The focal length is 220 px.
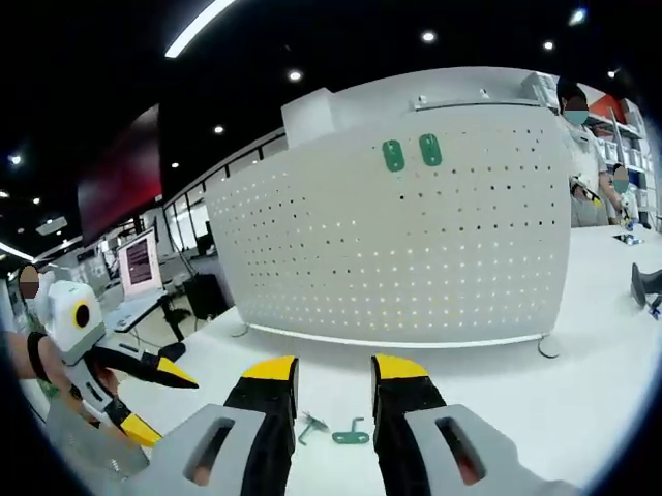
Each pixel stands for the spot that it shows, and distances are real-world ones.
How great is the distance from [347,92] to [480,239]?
117.43 inches

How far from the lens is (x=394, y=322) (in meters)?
0.349

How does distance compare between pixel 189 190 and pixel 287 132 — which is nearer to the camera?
pixel 287 132

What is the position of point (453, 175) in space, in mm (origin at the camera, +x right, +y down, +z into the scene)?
(155, -104, 240)

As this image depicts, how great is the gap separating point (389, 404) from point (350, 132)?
0.315 metres

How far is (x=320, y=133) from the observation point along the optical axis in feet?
7.858

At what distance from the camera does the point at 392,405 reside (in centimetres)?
6.2

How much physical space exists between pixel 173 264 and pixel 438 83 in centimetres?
600.1

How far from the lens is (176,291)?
12.174 ft

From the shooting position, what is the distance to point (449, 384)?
0.240 m

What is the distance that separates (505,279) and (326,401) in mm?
319

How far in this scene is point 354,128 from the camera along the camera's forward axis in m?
0.274

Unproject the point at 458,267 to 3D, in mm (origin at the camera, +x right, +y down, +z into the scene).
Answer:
(177, 17, 275)

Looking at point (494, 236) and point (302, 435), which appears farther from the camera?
point (494, 236)

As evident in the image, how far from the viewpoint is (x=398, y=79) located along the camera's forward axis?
1.999m

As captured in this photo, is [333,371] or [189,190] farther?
[189,190]

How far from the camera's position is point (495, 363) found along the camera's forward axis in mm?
239
